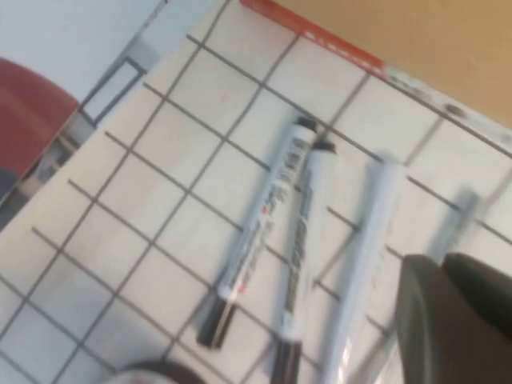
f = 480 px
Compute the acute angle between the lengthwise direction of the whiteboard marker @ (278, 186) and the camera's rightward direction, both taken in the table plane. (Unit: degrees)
About 65°
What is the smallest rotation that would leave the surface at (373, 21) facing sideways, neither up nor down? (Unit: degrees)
About 89°
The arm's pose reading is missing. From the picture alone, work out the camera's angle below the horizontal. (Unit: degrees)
About 79°
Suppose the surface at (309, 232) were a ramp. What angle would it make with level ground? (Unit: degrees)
About 6°
